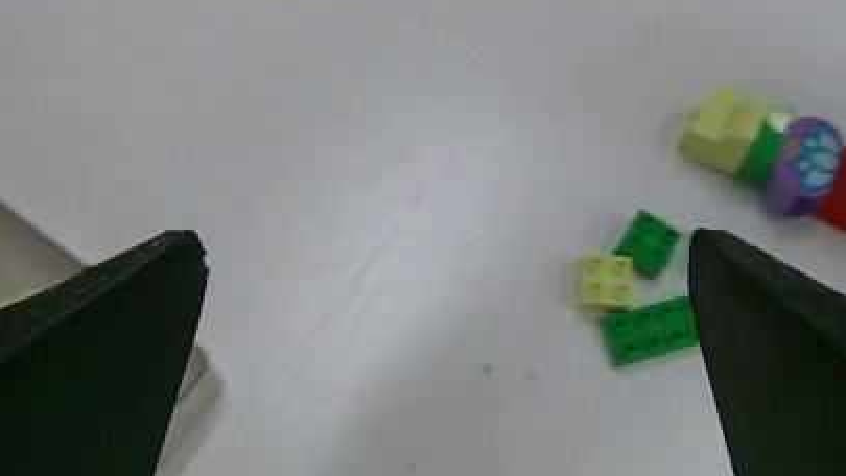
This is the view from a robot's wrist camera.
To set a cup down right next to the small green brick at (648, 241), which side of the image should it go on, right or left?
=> Right.
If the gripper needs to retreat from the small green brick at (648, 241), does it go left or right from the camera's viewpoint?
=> Left.
